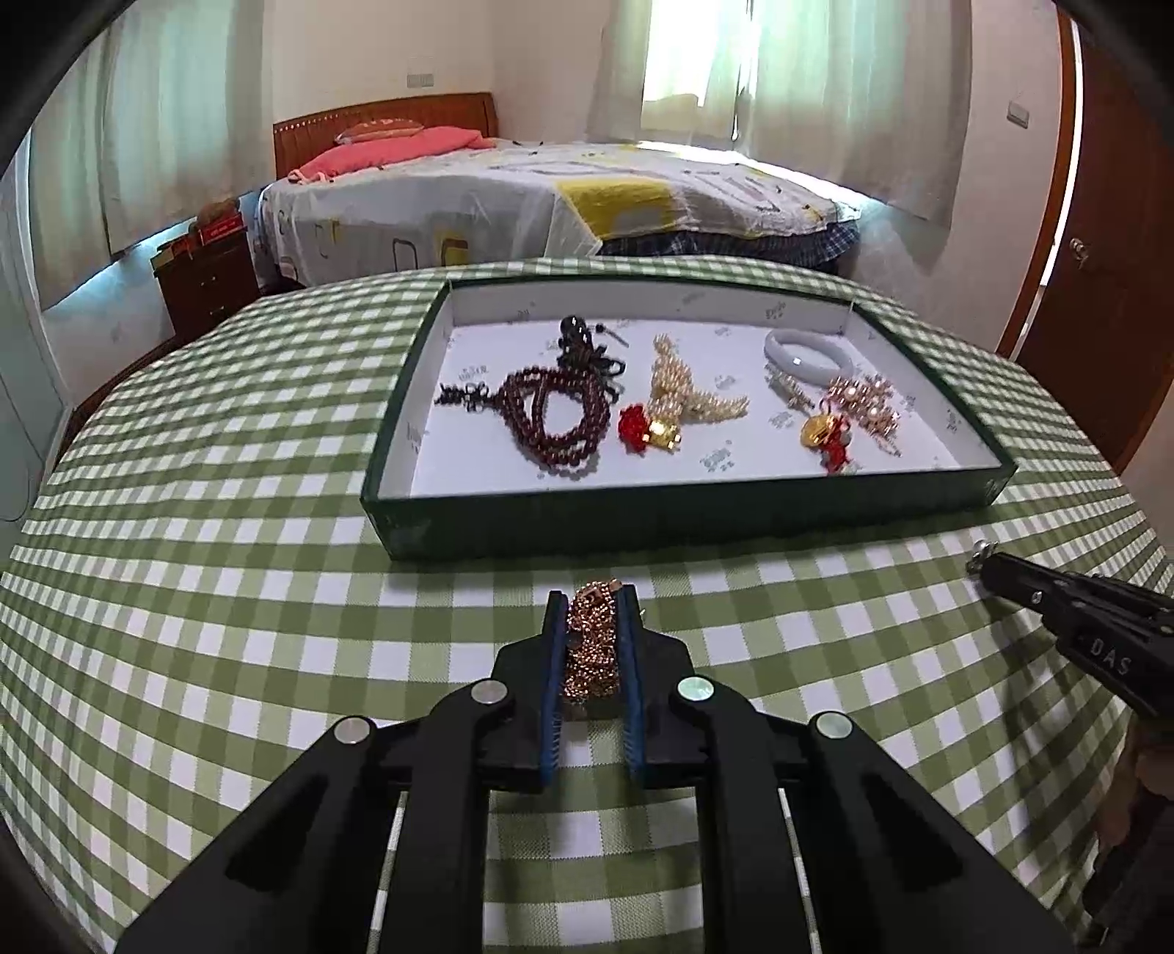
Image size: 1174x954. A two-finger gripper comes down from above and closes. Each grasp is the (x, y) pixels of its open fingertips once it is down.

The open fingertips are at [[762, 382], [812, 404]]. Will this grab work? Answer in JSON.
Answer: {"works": false, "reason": "slips"}

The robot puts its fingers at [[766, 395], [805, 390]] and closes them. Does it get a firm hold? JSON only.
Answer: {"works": true}

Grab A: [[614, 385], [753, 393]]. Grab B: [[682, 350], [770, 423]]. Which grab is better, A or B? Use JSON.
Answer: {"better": "A", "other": "misses"}

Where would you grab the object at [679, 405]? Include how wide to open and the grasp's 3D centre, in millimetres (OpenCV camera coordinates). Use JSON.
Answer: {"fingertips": [[636, 355], [708, 437]], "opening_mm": 82, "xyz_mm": [42, -55, 239]}

